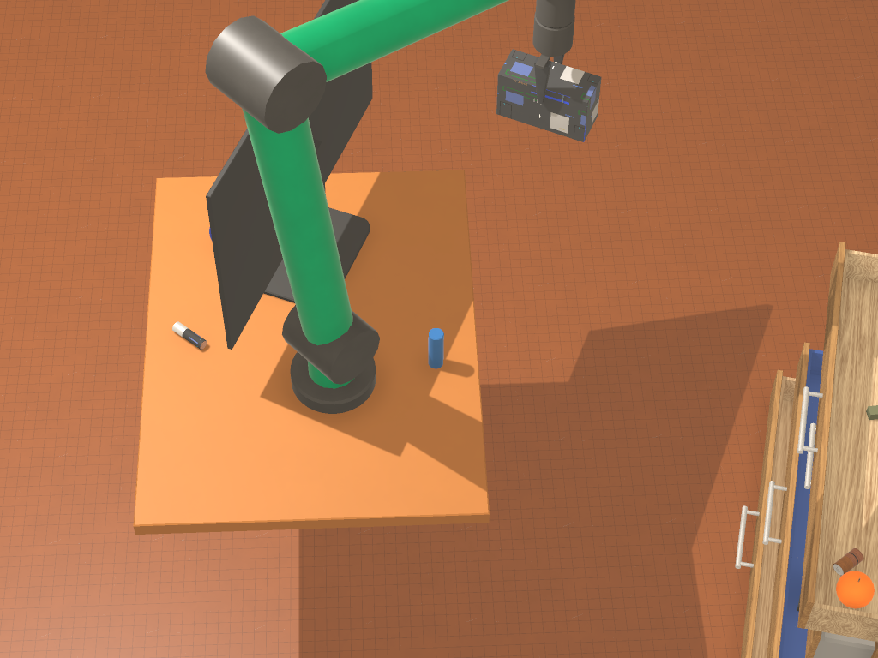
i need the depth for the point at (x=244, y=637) It's roughly 352 centimetres from the lens.
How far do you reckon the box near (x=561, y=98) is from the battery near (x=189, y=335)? Best guess: 75 centimetres.
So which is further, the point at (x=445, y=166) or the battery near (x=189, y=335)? My answer is the point at (x=445, y=166).
